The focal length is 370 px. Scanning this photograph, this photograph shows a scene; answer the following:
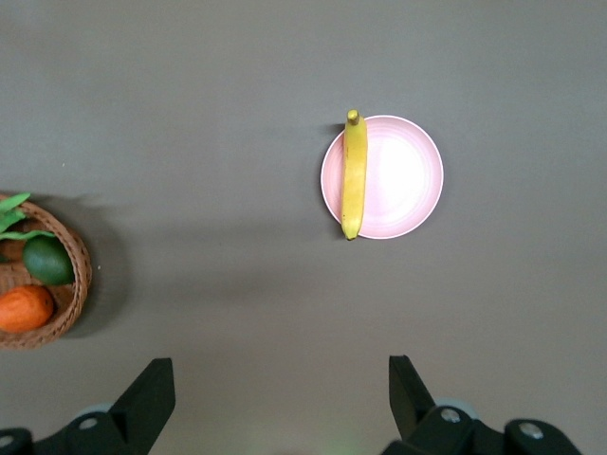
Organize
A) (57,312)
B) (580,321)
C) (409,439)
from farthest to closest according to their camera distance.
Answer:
(580,321) > (57,312) > (409,439)

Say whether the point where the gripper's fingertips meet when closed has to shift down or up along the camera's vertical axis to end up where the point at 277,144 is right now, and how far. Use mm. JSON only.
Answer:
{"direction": "up", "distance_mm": 198}

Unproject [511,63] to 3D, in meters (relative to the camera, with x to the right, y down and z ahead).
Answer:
(0.330, -0.267, 0.583)

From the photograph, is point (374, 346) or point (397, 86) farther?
point (374, 346)

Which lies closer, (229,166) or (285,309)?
(229,166)

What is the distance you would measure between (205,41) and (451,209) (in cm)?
48.5

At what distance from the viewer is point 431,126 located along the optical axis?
59.8 centimetres

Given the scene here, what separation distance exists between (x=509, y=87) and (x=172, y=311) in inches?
26.77

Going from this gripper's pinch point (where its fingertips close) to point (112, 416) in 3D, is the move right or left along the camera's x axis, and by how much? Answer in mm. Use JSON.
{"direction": "left", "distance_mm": 48}

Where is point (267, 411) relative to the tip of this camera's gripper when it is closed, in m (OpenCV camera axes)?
(-0.059, 0.279, 0.511)

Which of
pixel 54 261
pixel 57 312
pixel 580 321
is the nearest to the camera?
pixel 54 261

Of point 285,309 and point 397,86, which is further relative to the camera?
point 285,309

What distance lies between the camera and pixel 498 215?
0.621m

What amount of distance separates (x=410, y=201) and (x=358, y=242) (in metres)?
0.108

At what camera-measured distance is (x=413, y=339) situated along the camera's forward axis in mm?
655

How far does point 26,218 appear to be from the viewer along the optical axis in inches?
23.00

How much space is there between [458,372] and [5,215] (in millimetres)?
788

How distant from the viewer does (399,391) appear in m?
0.131

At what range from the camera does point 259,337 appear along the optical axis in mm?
652

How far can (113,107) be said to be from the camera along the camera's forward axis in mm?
588

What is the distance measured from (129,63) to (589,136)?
2.490 feet

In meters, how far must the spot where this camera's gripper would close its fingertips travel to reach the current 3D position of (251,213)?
0.469

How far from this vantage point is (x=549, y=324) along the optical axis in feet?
2.143

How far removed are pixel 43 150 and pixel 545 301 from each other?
0.898 metres

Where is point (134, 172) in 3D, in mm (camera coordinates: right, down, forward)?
(-284, -94, 604)

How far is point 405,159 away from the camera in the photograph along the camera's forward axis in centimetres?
59.7

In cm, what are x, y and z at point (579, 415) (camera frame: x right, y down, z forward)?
(51.3, 35.0, 68.2)
